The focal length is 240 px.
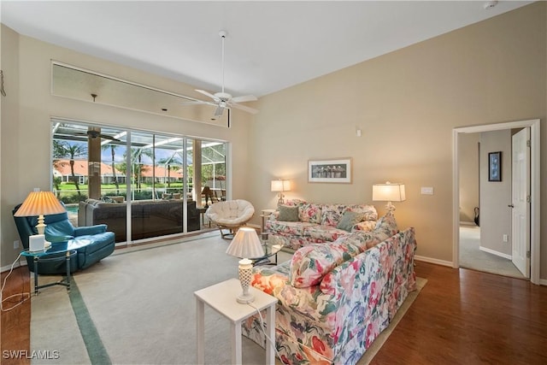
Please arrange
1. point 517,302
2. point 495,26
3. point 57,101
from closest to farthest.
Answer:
point 517,302
point 495,26
point 57,101

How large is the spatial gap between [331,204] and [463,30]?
11.8 feet

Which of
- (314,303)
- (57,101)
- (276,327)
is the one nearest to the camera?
(314,303)

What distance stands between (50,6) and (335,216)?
17.8ft

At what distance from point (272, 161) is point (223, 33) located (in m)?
3.38

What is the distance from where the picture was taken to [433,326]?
225cm

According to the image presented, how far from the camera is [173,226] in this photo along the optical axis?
18.9 feet

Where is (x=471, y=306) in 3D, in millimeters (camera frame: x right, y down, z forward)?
(2173, 1361, 2613)

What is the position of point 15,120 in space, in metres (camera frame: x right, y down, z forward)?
(-4.03, -0.98, 3.72)

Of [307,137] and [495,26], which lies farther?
[307,137]

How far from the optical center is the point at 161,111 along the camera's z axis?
5.41 meters

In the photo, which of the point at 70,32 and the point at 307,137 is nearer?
the point at 70,32

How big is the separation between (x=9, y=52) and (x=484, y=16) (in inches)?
279

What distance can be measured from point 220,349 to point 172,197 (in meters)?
4.44

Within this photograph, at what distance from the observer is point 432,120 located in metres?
4.00

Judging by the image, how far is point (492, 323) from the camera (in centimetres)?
230

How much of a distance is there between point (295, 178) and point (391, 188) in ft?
8.17

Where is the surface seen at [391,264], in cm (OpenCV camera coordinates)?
(113, 79, 228)

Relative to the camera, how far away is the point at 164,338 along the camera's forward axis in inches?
81.6

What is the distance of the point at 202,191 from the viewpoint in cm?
632

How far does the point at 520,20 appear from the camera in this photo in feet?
10.7

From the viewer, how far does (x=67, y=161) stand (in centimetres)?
439

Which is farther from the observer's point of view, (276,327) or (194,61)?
(194,61)
